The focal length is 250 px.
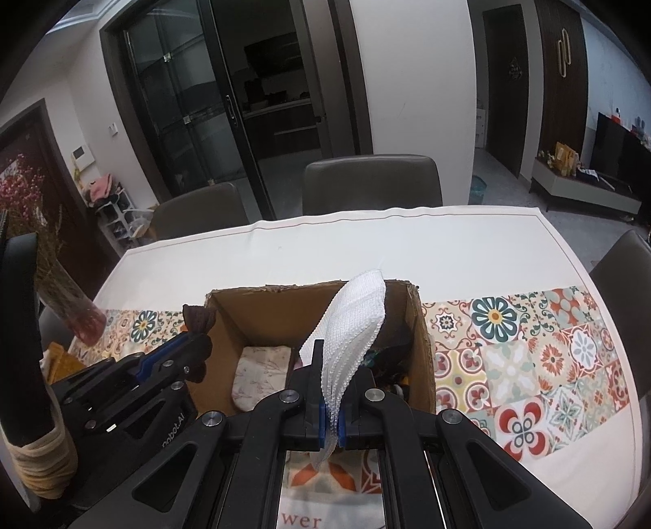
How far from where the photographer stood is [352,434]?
7.0 cm

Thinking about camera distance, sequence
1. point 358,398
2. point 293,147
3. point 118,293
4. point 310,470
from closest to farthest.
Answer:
point 358,398, point 310,470, point 118,293, point 293,147

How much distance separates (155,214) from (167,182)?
46.31 inches

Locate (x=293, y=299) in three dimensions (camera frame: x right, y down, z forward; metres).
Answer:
(-0.040, 0.021, 0.278)

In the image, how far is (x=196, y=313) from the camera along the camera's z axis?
6.44 inches

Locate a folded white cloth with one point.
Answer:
(358,322)

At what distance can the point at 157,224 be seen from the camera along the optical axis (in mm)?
717

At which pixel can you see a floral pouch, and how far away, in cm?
(263, 370), 32.0 cm

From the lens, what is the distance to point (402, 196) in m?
0.615

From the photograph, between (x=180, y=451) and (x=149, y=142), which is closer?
(x=180, y=451)

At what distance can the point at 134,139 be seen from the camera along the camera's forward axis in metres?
1.159

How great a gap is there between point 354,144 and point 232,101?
0.788m

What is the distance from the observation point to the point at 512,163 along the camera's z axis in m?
2.120

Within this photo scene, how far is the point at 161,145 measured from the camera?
1311 millimetres

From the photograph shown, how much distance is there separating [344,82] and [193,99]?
934 millimetres

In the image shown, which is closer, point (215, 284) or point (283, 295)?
point (283, 295)

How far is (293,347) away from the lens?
35.1 cm

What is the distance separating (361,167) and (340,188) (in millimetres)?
81

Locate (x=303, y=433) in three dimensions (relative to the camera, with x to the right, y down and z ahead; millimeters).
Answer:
(-8, 50, 70)
